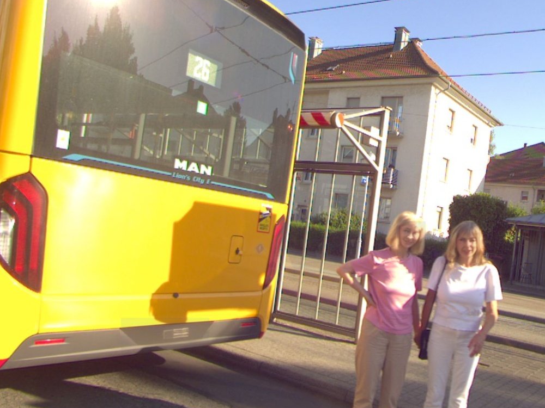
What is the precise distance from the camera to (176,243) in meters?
4.06

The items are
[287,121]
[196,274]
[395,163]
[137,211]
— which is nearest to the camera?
[137,211]

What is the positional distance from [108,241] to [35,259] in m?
0.42

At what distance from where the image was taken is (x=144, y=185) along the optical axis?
3834 mm

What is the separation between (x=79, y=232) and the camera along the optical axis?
3561 mm

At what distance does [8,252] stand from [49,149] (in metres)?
0.61

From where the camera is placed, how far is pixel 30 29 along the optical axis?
10.9ft

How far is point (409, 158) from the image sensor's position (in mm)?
29975

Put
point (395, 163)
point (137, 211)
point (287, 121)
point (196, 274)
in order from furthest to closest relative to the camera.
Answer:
point (395, 163), point (287, 121), point (196, 274), point (137, 211)

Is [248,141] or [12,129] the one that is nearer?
[12,129]

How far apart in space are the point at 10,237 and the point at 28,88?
82 centimetres

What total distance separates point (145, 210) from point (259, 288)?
133 centimetres

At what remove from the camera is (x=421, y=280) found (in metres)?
3.56

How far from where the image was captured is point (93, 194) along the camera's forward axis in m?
3.61

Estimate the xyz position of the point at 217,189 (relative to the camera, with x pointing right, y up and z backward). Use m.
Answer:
(-0.39, 0.10, -4.19)

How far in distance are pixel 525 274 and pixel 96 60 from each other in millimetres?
21285

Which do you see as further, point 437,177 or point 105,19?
point 437,177

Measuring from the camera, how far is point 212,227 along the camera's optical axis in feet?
14.0

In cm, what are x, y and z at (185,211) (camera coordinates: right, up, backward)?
(-61, -6, -408)

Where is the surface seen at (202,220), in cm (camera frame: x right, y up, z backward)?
(-51, -12, -421)

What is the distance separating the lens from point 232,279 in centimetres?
448

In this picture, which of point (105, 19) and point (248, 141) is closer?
point (105, 19)

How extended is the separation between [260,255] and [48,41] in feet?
7.03
